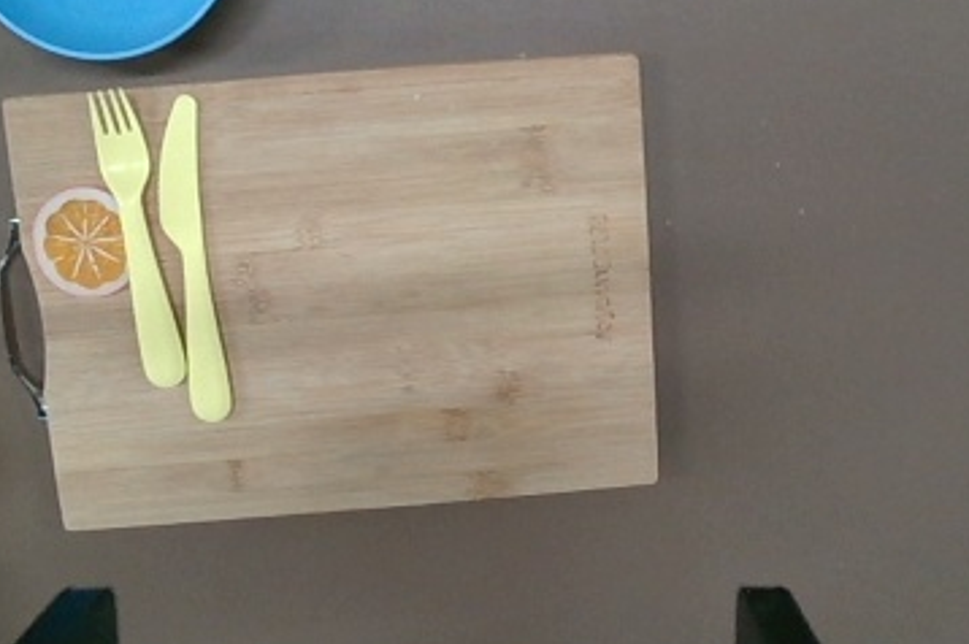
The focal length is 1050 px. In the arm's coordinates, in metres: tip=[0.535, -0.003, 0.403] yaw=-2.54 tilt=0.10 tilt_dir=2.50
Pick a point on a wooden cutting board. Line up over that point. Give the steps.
Wooden cutting board: pixel (429, 231)
Going straight down, the gripper lands at: (451, 196)
Error right in the picture ≈ -0.012 m
Error up in the picture ≈ -0.018 m
Picture right, in the arm's axes = (cos(yaw), sin(yaw)) = (cos(-2.54), sin(-2.54)) = (-0.824, -0.566)
Picture up, in the arm's axes = (-sin(yaw), cos(yaw)) = (0.566, -0.824)
Move = error right × picture right + error up × picture up = -0.012 × (-0.824, -0.566) + (-0.018) × (0.566, -0.824) = (0.000, 0.022) m
Target = tip + move = (0.535, -0.003) + (0.000, 0.022) = (0.535, 0.019) m
Distance to move = √(0.000² + 0.022²) = 0.022 m
Lined up before the move (within 0.02 m)? 0.022 ≥ 0.02, so no
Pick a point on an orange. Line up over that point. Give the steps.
Orange: pixel (74, 236)
Going straight down, the gripper lands at: (451, 196)
Error right in the picture ≈ -0.196 m
Error up in the picture ≈ -0.016 m
Picture right, in the arm's axes = (cos(yaw), sin(yaw)) = (cos(-2.54), sin(-2.54)) = (-0.824, -0.566)
Picture up, in the arm's axes = (-sin(yaw), cos(yaw)) = (0.566, -0.824)
Move = error right × picture right + error up × picture up = -0.196 × (-0.824, -0.566) + (-0.016) × (0.566, -0.824) = (0.152, 0.124) m
Target = tip + move = (0.535, -0.003) + (0.152, 0.124) = (0.687, 0.121) m
Distance to move = √(0.152² + 0.124²) = 0.196 m
Lined up before the move (within 0.02 m)? 0.196 ≥ 0.02, so no
